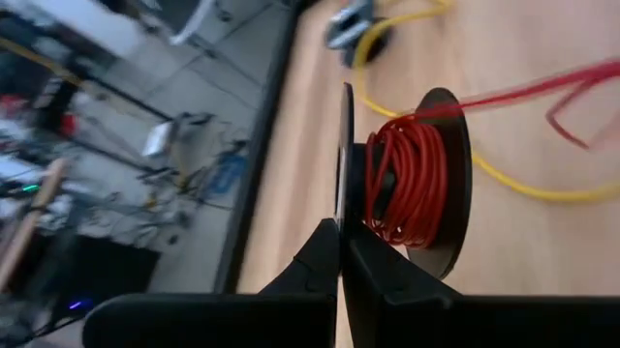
**Work out how far left or right the small black reel near (425, 184) is from the claw. No need to be exact.**
Right 3 cm.

**In the gripper's own coordinates, how far up or down is the small black reel near (425, 184) from its approach axis? No need to be exact.**
Up 2 cm.

**From the camera, how far is the small black reel near (425, 184)? No need to be exact.**
10 cm.

